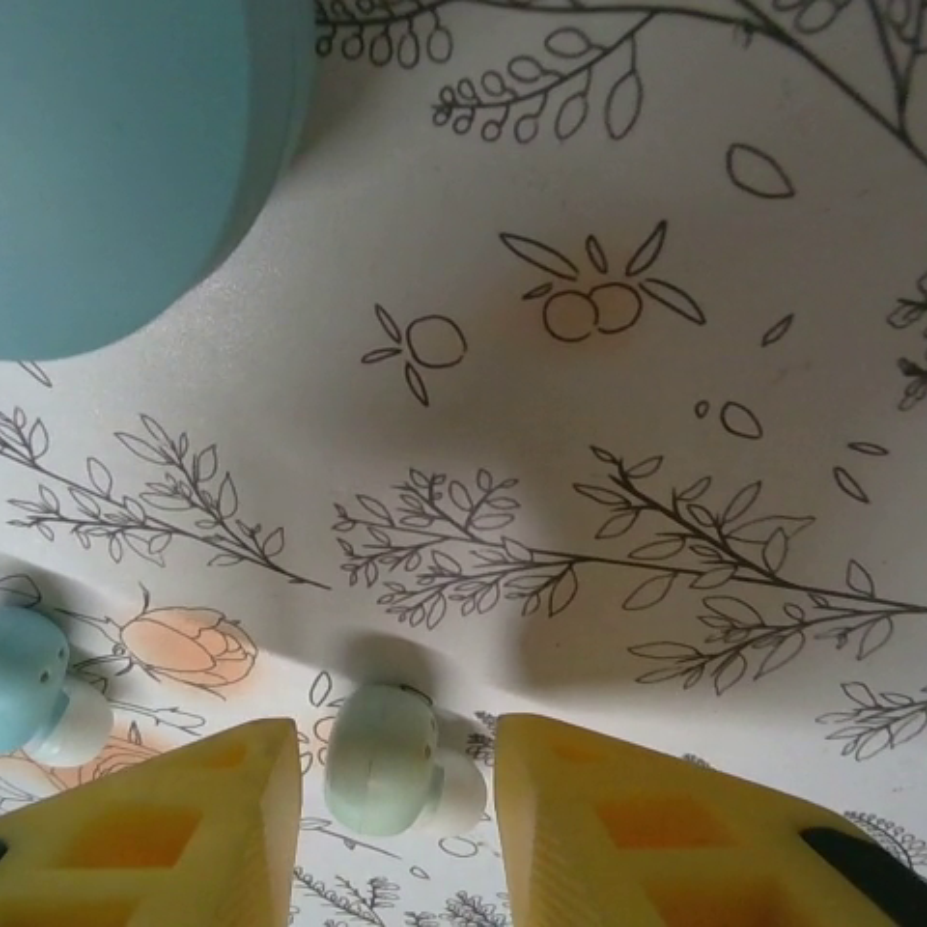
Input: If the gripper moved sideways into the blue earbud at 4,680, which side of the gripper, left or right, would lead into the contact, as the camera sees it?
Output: Left
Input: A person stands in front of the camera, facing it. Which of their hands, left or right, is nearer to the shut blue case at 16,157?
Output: Right
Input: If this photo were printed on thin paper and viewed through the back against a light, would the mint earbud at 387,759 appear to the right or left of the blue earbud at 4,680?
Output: Left
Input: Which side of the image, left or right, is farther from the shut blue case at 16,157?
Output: Right
